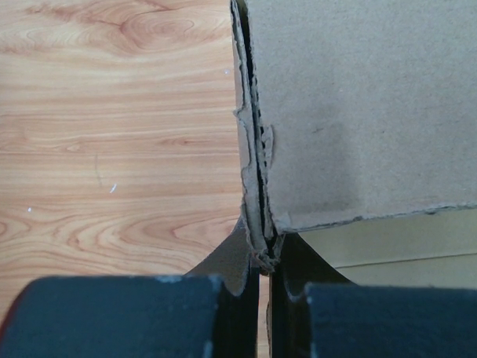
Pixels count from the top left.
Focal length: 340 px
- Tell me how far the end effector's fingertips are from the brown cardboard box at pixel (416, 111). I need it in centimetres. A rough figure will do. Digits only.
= 9
